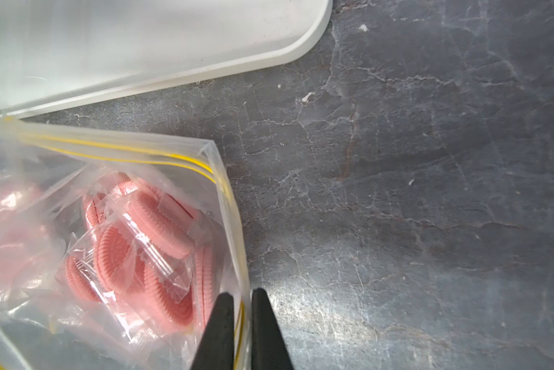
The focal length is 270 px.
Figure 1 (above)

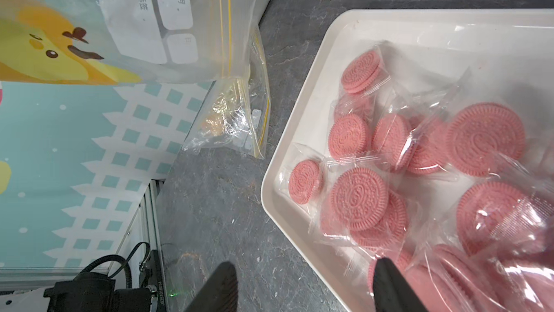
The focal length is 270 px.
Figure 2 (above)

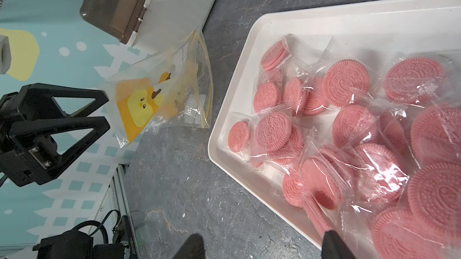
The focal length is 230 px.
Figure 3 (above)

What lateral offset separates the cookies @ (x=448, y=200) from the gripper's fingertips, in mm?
114mm to the right
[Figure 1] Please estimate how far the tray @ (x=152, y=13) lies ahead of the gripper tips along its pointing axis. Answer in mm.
184mm
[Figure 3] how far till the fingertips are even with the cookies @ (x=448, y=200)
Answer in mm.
42mm
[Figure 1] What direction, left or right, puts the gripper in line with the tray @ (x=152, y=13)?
left
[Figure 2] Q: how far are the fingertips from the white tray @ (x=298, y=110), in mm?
240mm
